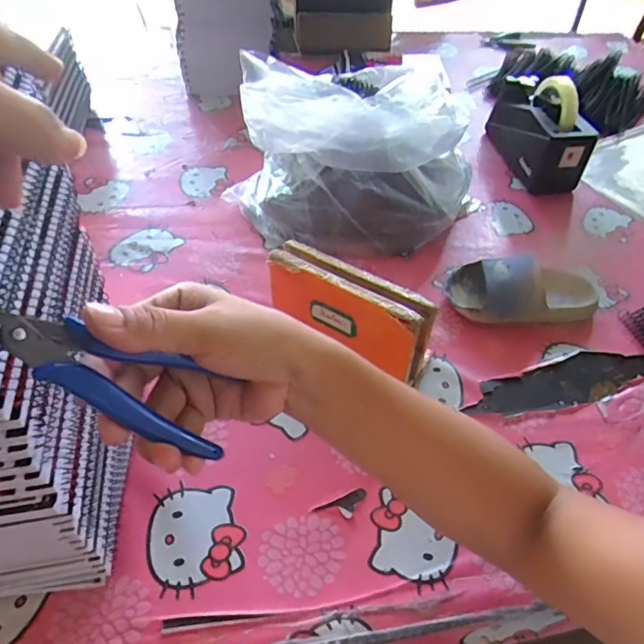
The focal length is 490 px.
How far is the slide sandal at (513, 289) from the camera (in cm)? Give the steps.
Opposite edges: (445, 289), (597, 289)
Physical span ≈ 17.3 cm
Apparent span = 597 - 445 = 152 px
Depth = focal length × physical span / apparent span = 490 × 17.3 / 152 = 55.8 cm
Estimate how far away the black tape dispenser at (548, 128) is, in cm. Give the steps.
Opposite edges: (535, 76), (535, 195)
Physical span ≈ 18.4 cm
Apparent span = 195 - 76 = 119 px
Depth = focal length × physical span / apparent span = 490 × 18.4 / 119 = 75.8 cm
